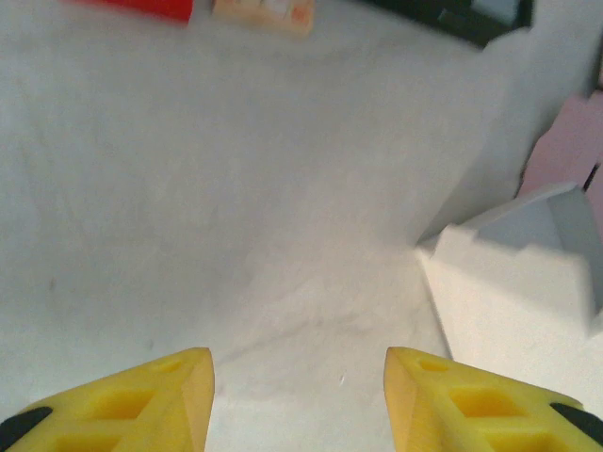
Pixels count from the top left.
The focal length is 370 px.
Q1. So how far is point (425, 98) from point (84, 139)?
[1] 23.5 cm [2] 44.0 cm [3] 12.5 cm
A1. 1

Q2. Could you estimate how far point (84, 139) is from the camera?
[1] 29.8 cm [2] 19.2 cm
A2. 2

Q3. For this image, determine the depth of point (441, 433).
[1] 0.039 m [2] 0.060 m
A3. 2

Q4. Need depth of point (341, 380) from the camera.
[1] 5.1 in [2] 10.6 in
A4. 2

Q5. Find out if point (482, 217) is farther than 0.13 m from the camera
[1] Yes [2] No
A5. 1

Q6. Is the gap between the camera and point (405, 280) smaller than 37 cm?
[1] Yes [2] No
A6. 1

